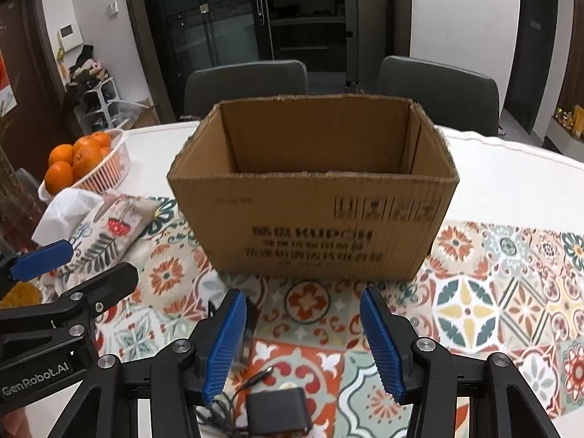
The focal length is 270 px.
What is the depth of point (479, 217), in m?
0.336
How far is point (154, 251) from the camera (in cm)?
34.1
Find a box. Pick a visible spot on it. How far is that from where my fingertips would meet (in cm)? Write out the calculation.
Where the fingertips would meet: pixel (303, 298), depth ≈ 12.9 cm
Box: pixel (315, 196), depth ≈ 19.2 cm
Ahead = object depth - fingertip depth = 19.2 - 12.9 = 6.3 cm
Right of the fingertips ≈ 0.9 cm
Down from the fingertips ≈ -5.8 cm
Distance = √(ahead² + right² + down²) = √(6.3² + 0.9² + (-5.8)²) = 8.6 cm
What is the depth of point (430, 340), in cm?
7.6
